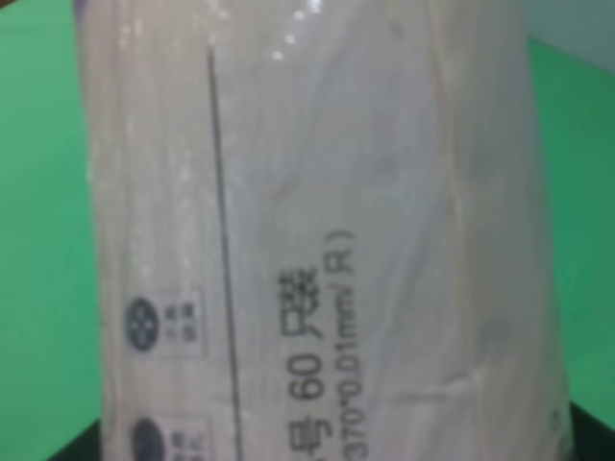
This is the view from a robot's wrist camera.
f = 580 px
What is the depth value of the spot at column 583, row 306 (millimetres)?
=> 382
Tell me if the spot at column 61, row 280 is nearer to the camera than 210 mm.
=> No
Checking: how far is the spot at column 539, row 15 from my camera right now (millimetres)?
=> 513
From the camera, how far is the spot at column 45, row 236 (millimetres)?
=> 466
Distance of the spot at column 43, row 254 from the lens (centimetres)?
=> 45.4
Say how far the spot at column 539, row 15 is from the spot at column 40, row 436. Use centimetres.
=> 50.9
